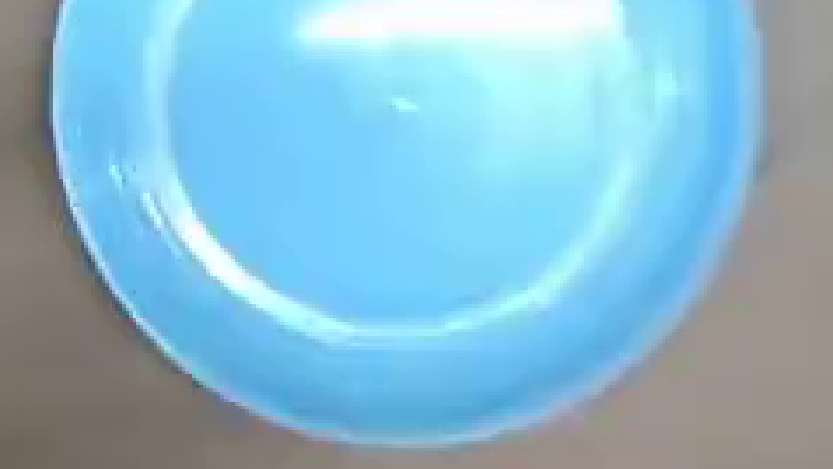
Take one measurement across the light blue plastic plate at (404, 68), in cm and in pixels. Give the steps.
Physical span: about 19.6 cm
Edge pixels: (54, 91), (757, 91)
Span in pixels = 757 - 54 = 703 px
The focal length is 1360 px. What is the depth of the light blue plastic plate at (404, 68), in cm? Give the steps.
Distance from the camera = focal length * physical span / span in pixels = 1360 * 19.6 / 703 = 37.9 cm
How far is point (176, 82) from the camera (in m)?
0.386
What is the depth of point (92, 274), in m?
0.401
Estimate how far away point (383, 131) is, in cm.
39.3
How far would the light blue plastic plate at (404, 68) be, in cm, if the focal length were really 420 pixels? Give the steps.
Distance from the camera = focal length * physical span / span in pixels = 420 * 19.6 / 703 = 11.7 cm
